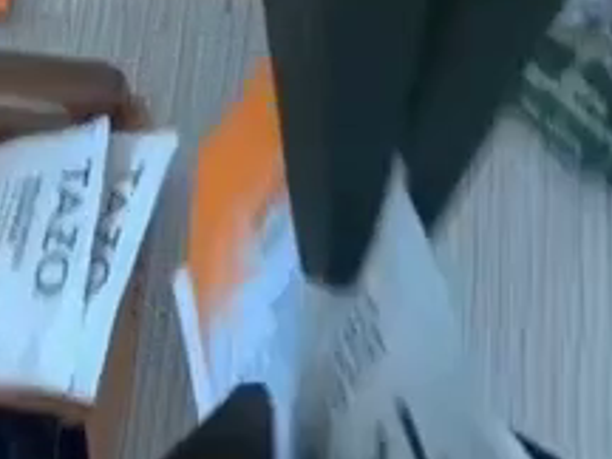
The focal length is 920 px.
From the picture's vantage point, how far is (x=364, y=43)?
91mm

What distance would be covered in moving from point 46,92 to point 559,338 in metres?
0.163

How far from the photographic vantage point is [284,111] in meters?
0.099

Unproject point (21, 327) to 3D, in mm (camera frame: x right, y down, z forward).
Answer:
(-67, 23, 212)

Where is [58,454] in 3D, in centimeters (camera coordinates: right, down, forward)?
(-5.5, 5.0, 20.0)

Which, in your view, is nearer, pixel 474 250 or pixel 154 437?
pixel 154 437

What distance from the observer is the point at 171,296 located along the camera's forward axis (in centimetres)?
27.5

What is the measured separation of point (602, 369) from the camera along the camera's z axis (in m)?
0.277

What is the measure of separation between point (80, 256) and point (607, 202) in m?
0.169

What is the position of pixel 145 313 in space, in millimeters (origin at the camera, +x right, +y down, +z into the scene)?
(-48, 25, 272)

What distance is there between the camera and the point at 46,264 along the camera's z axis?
0.704ft

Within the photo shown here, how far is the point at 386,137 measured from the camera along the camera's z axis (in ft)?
0.304

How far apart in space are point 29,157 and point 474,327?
137mm

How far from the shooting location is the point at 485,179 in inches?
11.58

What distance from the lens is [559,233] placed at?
0.290 meters

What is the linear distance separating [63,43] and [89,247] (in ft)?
0.370

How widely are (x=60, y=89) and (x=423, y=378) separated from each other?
166mm

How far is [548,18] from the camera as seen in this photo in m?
0.093
